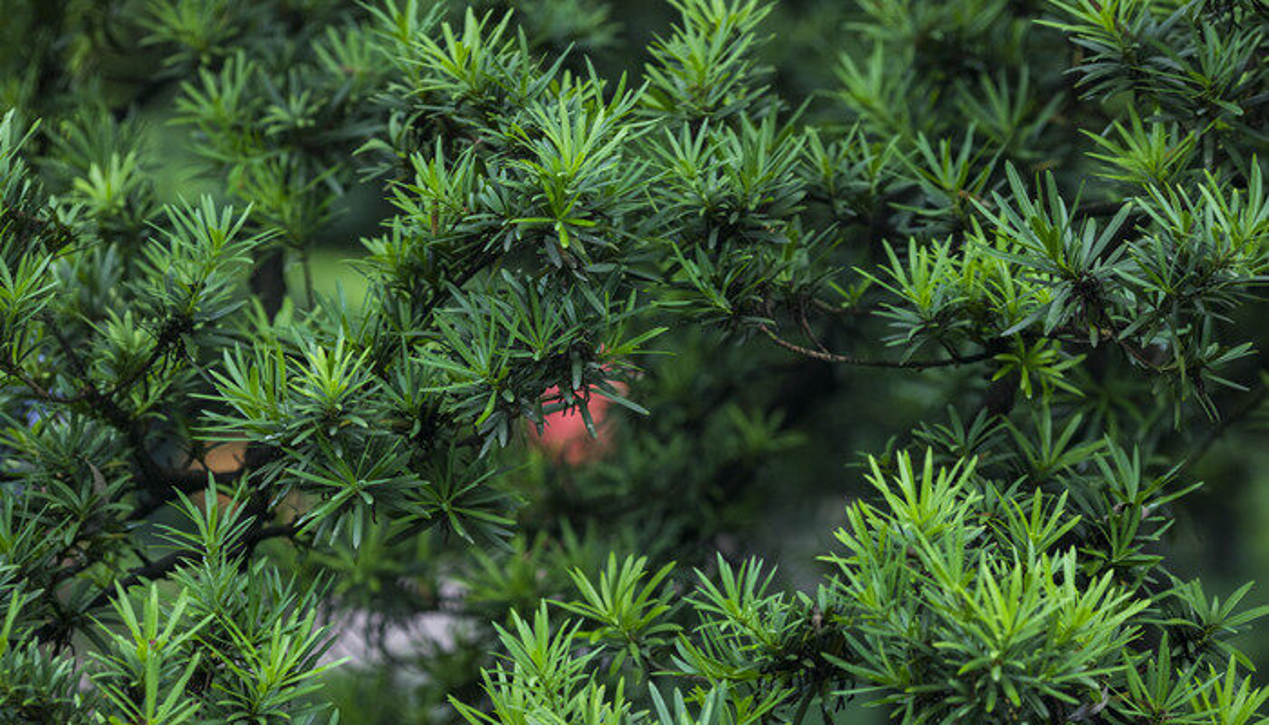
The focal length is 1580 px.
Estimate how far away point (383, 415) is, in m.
0.98
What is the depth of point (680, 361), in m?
1.50
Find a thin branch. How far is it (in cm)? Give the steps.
Location: (869, 359)
Opposite edges: (758, 328), (990, 357)
Size in pixels = √((990 − 758)² + (357 − 328)²) = 234 px
Real size ≈ 15.0 cm
Distance from the camera = focal length × real size ÷ size in pixels = 1580 × 15.0 ÷ 234 = 101.3 cm
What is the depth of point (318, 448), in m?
0.96
